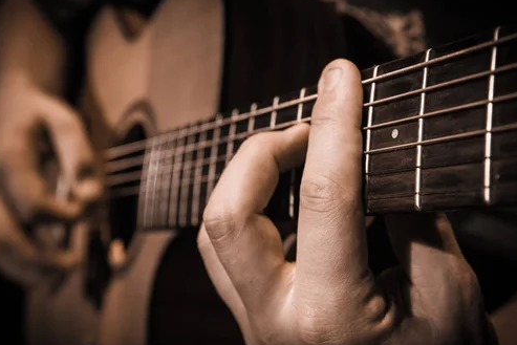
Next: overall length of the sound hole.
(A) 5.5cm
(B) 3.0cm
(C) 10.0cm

(C) 10.0cm

